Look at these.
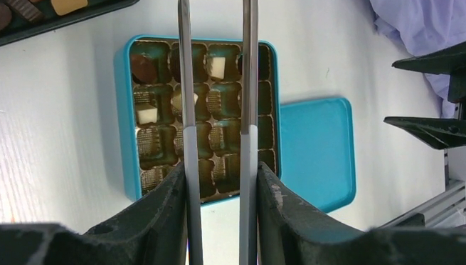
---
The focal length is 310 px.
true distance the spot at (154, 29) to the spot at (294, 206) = 31.8 cm
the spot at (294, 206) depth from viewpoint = 9.0 cm
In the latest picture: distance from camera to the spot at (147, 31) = 34.9 cm
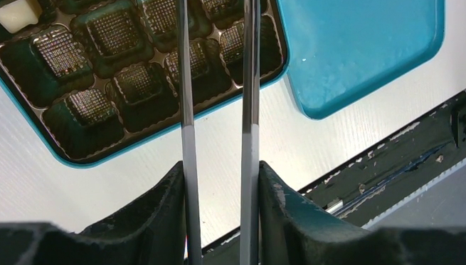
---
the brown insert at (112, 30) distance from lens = 22.6 cm
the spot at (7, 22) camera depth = 17.7 cm
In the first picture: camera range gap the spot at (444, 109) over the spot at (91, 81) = 36.4 cm
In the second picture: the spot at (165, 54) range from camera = 24.0 cm
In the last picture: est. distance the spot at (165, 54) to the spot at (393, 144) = 31.1 cm
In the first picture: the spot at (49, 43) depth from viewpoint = 29.9 cm
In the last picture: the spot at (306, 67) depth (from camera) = 30.3 cm
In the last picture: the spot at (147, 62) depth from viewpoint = 23.8 cm
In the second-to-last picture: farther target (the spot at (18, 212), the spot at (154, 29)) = the spot at (154, 29)
